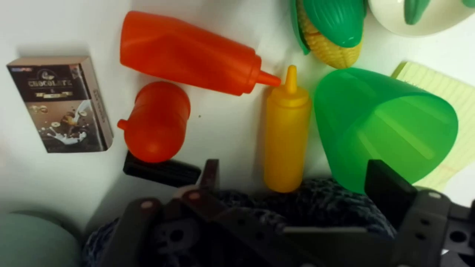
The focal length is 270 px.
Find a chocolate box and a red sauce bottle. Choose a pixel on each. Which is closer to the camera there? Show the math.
Chocolate box: at (61, 108), depth: about 19.9 cm
Red sauce bottle: at (189, 55), depth: about 17.3 cm
Depths: 17.3 < 19.9
Closer: red sauce bottle
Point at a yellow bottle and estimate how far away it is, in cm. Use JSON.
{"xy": [285, 144], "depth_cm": 22.5}
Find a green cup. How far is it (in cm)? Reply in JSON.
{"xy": [386, 134], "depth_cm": 20.6}
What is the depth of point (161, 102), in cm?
19.3
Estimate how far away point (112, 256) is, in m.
0.083
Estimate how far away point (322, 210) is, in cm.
22.1
